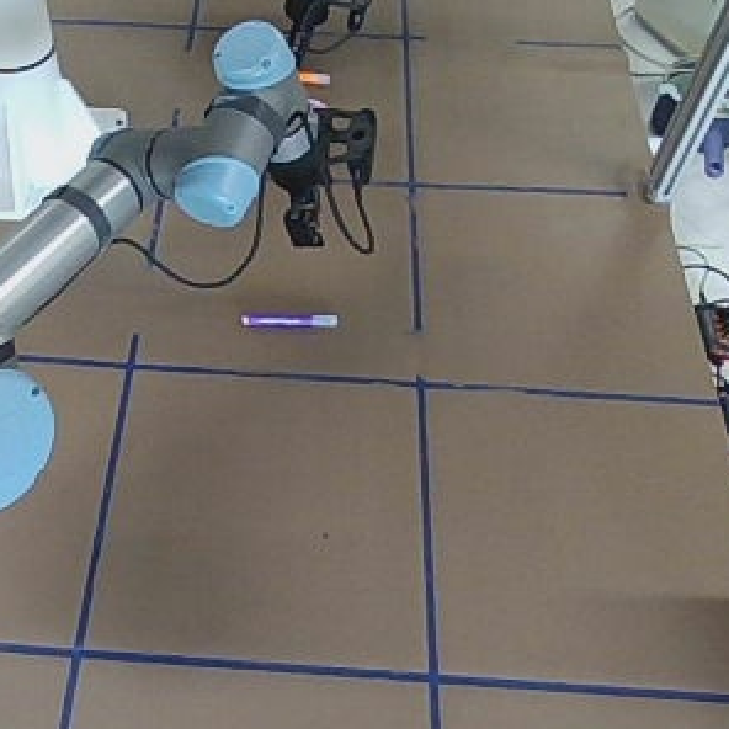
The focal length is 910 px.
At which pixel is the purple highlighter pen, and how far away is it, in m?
(254, 318), 1.292 m
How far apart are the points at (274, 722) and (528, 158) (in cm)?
100.9
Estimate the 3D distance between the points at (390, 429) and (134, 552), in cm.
37.0
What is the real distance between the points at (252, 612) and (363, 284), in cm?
53.4
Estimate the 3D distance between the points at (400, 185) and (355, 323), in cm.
30.1
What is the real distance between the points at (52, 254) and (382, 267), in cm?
61.4
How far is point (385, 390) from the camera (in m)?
1.233
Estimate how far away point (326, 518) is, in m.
1.121
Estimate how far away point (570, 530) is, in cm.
111.6
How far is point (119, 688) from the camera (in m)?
1.001
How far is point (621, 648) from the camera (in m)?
1.028
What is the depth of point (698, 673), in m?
1.009
